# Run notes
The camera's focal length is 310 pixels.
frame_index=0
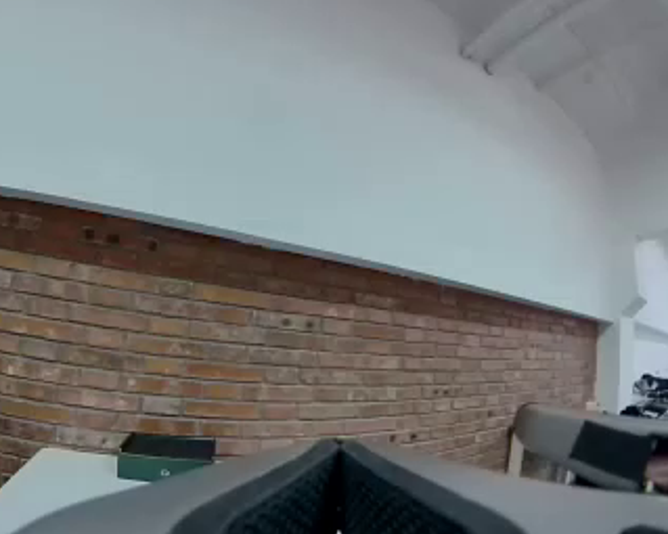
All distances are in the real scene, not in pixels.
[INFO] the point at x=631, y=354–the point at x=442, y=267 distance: 2.5 m
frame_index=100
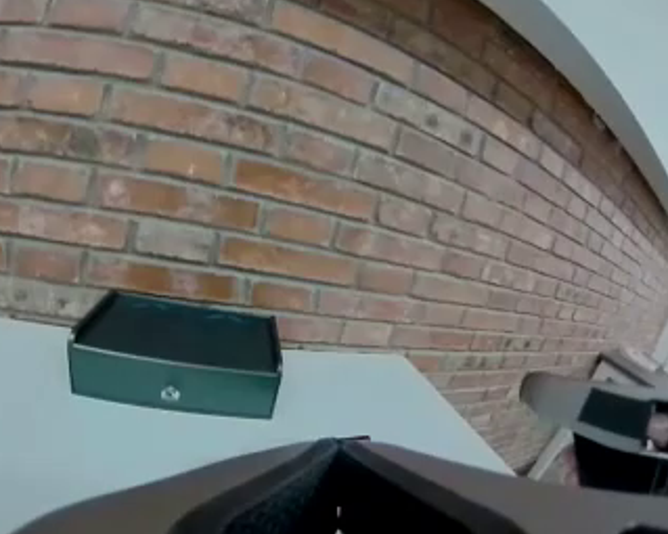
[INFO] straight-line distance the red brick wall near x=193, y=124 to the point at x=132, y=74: 0.1 m
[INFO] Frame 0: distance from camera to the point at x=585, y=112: 2.3 m
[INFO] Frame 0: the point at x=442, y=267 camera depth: 1.2 m
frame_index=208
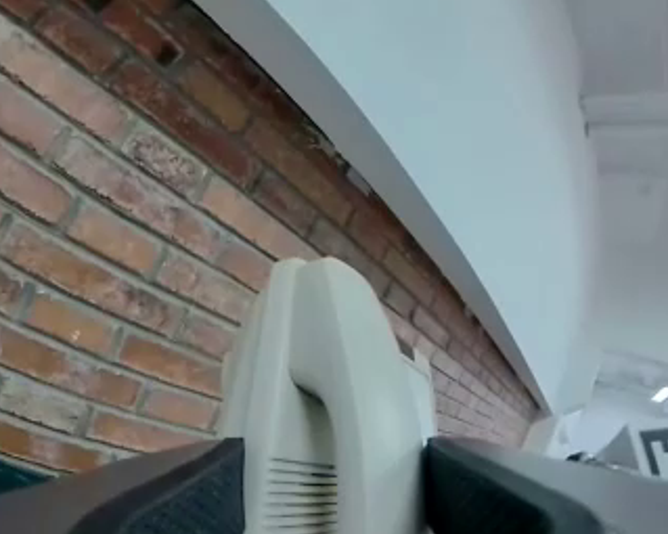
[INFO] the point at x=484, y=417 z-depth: 1.3 m
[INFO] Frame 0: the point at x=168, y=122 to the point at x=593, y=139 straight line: 3.6 m
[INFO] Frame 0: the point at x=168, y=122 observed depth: 0.8 m
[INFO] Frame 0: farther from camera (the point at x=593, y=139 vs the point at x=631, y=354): the point at x=593, y=139
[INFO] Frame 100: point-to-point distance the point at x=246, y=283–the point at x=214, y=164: 0.2 m
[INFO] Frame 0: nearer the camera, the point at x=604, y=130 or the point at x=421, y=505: the point at x=421, y=505
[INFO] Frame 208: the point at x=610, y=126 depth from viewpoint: 1.4 m
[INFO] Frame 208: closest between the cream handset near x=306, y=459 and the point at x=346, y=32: the cream handset near x=306, y=459
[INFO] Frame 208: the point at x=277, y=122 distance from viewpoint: 0.5 m
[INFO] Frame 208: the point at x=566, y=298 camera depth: 1.5 m
